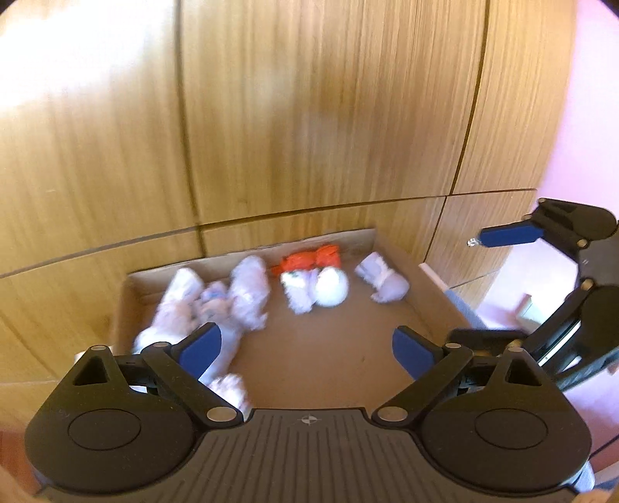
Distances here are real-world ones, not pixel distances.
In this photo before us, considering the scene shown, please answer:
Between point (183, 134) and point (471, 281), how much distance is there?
2.169ft

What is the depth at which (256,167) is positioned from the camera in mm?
286

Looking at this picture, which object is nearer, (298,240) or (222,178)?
(222,178)

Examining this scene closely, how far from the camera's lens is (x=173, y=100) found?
0.20 metres

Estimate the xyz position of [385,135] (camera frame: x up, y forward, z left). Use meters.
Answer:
(0.150, 0.320, -0.087)

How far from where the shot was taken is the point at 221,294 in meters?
0.31

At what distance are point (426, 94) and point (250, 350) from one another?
1.162 ft

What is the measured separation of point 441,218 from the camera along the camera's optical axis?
44.8 centimetres

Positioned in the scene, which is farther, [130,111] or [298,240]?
[298,240]

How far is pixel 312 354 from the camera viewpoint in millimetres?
276

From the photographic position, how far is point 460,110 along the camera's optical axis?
0.33 meters

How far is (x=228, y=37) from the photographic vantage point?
0.615 feet

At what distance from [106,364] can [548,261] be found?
74.3cm

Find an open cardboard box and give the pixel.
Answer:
(437, 298)

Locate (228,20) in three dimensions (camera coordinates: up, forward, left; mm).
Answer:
(203, 176, 72)

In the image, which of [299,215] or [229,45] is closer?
[229,45]

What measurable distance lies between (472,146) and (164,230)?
1.437 feet

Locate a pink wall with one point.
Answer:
[588,136]

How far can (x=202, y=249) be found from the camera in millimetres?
318
